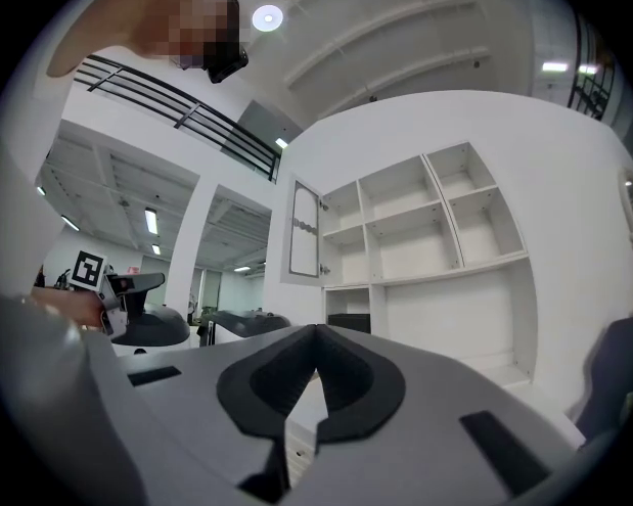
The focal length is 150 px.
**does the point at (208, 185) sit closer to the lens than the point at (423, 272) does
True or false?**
False.

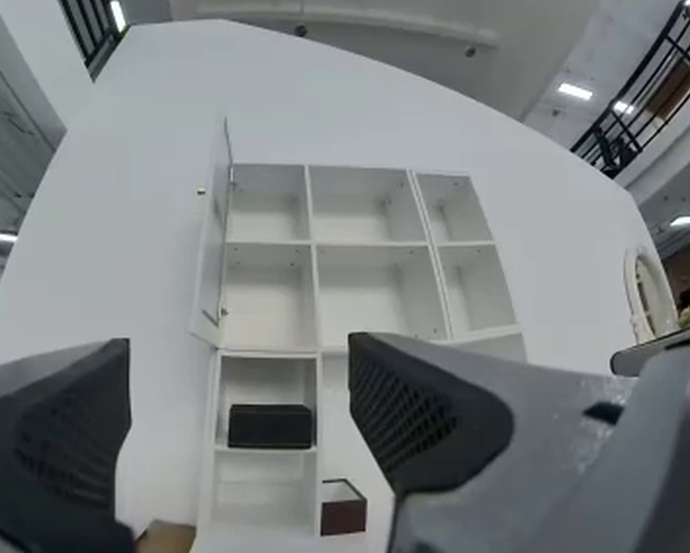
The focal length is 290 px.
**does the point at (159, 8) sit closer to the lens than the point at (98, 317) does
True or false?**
False.

